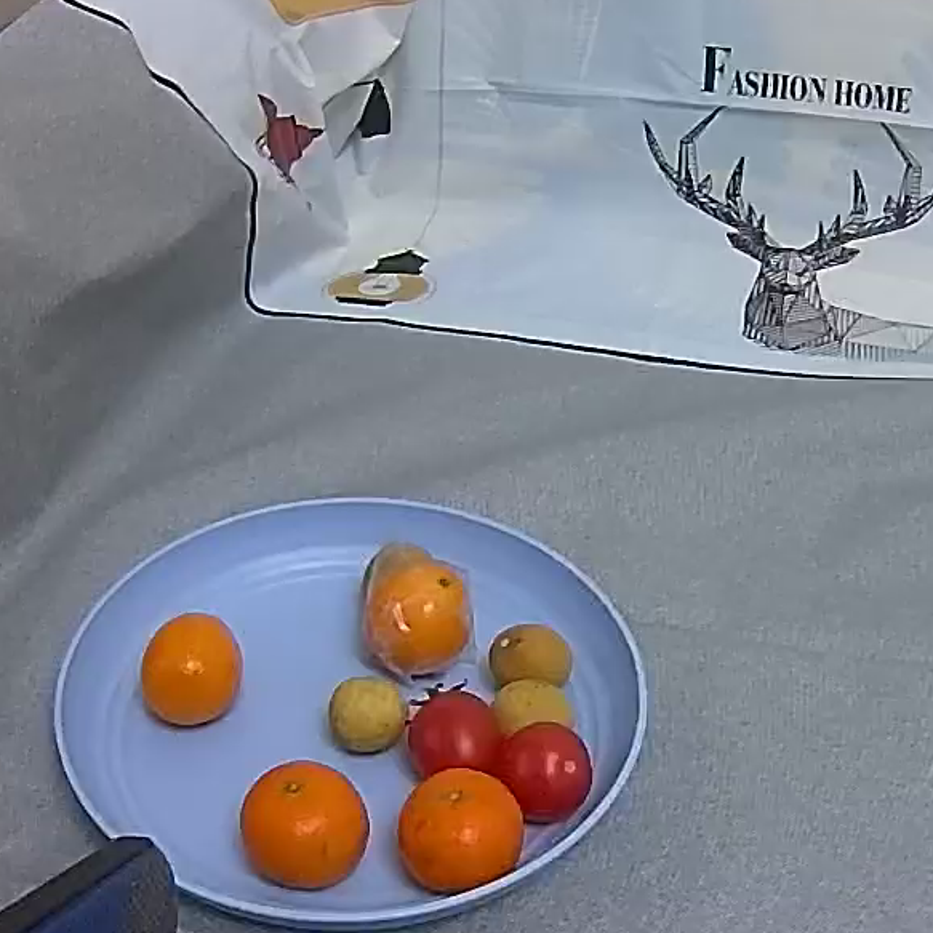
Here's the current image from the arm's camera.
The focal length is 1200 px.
Q: Moving the orange seen at (298,815) away from the photo's centre by pushing: which side is the pusher on, right or left? Return JSON.
A: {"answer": "right"}
Q: Suppose the image is rotated so its right edge becomes the top edge. Would the orange seen at (298,815) be below or above the red tomato seen at (546,764)? Return JSON.
A: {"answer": "below"}
